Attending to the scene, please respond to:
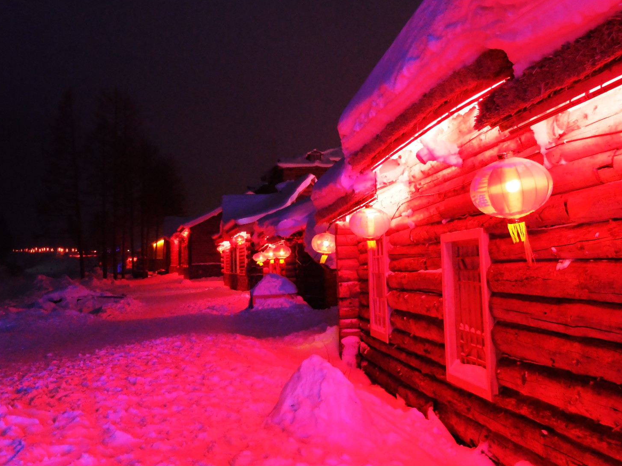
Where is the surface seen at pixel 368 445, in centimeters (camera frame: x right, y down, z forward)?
(59, 215, 482)

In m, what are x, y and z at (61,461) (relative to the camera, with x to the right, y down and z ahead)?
(-2.22, 2.03, 4.24)

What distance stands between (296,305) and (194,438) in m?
11.9

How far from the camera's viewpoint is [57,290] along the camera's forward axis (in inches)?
847

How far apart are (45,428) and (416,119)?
16.4 ft

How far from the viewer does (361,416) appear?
519 cm

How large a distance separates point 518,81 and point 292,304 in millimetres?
14210

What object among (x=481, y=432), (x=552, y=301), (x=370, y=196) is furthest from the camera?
(x=370, y=196)

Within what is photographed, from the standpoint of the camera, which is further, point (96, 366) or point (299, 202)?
point (299, 202)

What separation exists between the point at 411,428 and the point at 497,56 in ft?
13.8

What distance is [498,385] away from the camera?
14.2 feet

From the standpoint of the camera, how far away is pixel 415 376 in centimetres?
627

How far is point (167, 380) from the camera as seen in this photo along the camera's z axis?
713 centimetres

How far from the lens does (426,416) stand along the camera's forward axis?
230 inches

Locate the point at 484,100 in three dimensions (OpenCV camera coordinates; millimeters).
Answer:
(1423, -1093, 3776)

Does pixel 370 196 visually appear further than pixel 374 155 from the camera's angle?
Yes

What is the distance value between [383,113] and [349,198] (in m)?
2.92

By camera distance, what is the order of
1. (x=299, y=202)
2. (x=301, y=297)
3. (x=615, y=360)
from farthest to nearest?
1. (x=299, y=202)
2. (x=301, y=297)
3. (x=615, y=360)

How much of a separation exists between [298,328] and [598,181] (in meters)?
11.1

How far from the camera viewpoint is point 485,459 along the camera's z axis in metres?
4.55

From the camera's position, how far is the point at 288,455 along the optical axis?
4557 mm

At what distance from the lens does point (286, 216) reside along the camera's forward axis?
19.4 metres
